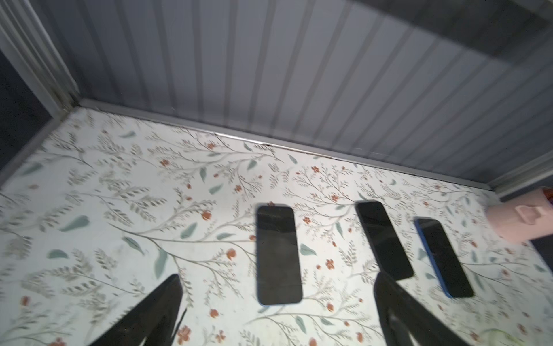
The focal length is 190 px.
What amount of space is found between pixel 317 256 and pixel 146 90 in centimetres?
46.3

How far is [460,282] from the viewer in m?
0.381

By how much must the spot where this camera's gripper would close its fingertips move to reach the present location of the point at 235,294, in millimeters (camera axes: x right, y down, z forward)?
(-59, 115, 187)

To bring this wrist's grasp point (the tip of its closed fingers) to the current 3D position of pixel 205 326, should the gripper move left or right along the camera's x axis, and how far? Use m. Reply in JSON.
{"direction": "left", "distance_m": 0.092}

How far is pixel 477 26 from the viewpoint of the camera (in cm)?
31.1

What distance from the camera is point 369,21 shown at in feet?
1.012

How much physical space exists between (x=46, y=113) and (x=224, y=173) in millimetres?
347

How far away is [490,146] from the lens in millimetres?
515

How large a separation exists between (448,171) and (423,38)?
1.459ft

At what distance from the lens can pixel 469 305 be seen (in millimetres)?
369

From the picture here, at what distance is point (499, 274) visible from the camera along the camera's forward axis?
0.428 meters

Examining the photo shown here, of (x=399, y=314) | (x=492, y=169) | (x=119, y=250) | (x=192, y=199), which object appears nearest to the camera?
(x=399, y=314)

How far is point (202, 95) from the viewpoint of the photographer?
1.363ft

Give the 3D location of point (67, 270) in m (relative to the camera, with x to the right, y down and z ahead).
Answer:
(-0.268, 0.117, 0.249)

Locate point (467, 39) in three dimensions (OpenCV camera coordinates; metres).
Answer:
(0.323, -0.211, 0.325)

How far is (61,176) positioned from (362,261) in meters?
0.526

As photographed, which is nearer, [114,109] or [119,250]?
[119,250]

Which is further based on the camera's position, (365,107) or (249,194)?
(365,107)

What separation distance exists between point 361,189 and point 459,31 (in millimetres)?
307

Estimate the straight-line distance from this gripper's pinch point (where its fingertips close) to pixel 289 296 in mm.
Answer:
237

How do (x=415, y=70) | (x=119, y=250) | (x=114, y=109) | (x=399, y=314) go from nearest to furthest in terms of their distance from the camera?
(x=399, y=314) < (x=119, y=250) < (x=415, y=70) < (x=114, y=109)

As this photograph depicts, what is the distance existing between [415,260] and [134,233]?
0.514 meters

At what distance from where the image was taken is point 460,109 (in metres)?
0.430

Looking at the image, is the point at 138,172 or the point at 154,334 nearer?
the point at 154,334

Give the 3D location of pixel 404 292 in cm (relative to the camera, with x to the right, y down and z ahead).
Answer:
(5.2, 4.5, 7.8)

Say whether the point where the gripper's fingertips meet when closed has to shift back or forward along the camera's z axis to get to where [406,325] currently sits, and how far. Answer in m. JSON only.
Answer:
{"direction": "back", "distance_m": 0.023}

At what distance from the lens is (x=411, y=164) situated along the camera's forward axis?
0.576 metres
